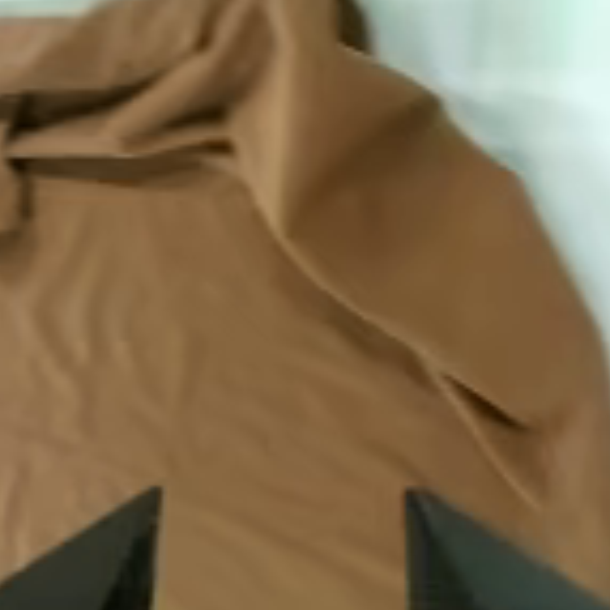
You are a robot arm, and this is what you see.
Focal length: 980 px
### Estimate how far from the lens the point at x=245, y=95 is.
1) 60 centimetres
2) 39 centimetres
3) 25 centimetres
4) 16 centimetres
2

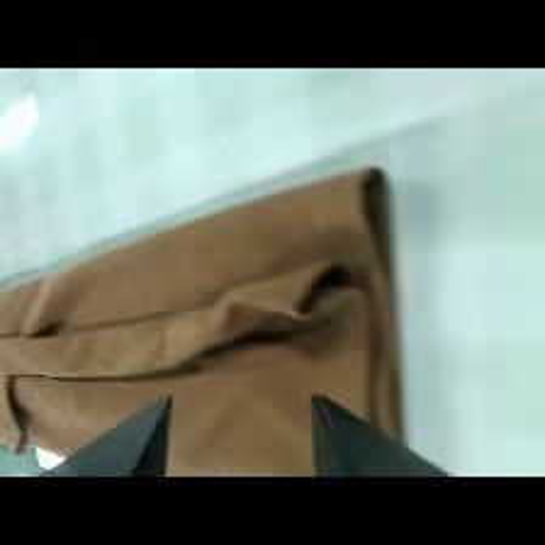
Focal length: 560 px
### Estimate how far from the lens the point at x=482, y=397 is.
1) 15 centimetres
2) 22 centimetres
2

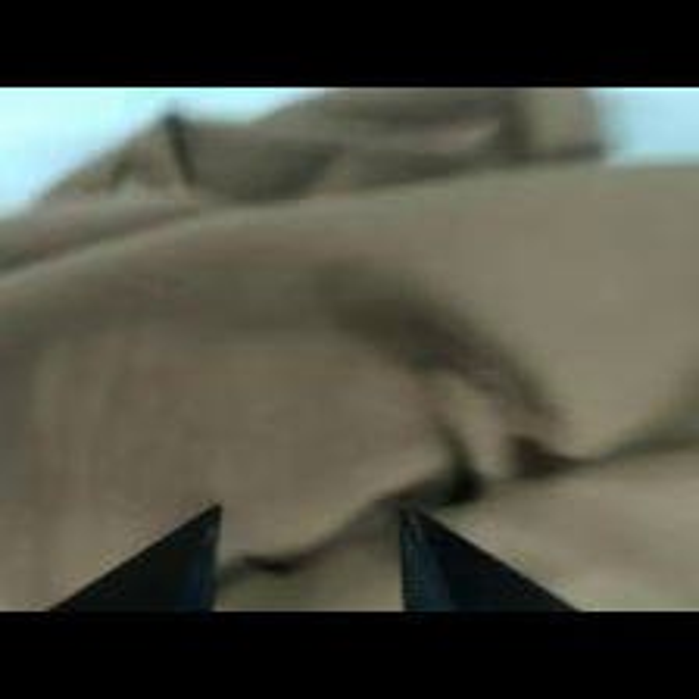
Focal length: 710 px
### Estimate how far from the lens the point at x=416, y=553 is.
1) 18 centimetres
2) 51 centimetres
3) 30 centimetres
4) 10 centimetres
1

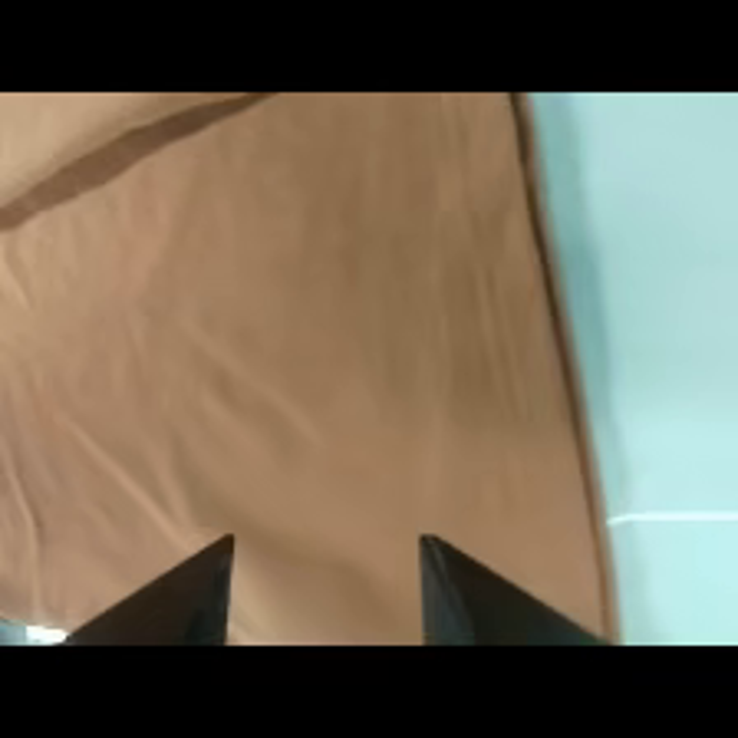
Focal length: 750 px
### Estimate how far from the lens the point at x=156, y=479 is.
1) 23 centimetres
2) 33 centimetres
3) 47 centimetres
2

